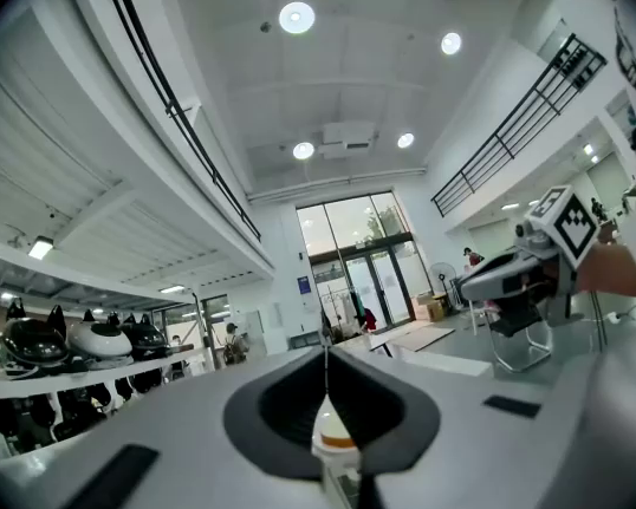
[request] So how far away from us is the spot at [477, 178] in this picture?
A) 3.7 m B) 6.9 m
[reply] A)
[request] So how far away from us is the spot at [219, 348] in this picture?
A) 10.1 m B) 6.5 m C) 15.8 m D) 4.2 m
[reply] D)
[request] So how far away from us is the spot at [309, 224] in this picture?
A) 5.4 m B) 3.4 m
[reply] A)
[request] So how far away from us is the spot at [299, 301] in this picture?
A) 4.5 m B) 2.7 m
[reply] A)
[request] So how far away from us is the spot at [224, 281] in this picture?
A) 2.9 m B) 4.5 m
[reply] B)
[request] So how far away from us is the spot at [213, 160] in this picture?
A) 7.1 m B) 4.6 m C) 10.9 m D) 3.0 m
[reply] D)
